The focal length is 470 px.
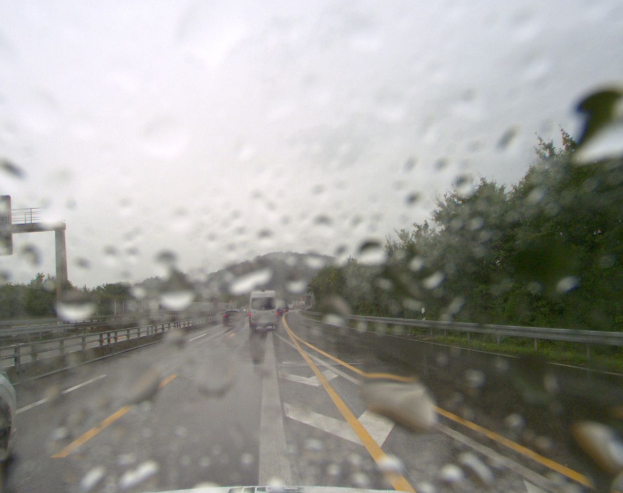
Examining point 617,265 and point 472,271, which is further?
point 472,271

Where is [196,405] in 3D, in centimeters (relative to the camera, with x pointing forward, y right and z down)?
(719, -185, 252)

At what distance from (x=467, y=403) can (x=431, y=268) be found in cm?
2374

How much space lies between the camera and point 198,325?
3398 cm

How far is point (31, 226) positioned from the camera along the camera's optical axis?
102 ft

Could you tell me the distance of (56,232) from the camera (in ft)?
101

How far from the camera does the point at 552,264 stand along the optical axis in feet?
61.2

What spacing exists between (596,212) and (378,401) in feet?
43.4

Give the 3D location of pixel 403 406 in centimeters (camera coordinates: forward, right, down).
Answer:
(707, 136, 239)

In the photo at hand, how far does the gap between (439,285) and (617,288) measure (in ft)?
39.8

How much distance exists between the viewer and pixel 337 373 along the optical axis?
1046 cm

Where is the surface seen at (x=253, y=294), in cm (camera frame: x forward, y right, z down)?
(2985, -377, 308)

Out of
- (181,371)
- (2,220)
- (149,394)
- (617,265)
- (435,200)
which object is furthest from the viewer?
(2,220)

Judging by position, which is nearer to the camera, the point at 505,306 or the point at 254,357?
the point at 505,306

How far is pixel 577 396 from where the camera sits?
1759 centimetres

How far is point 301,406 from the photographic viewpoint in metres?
7.06

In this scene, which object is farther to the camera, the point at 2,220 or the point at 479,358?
the point at 2,220

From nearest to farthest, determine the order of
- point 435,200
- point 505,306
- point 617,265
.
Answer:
1. point 617,265
2. point 505,306
3. point 435,200

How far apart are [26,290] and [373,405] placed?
7923 centimetres

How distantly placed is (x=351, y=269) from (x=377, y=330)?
26.3m

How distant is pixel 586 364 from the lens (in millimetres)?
12195

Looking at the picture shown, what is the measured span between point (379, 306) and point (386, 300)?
252cm

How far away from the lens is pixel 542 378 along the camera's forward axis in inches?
552
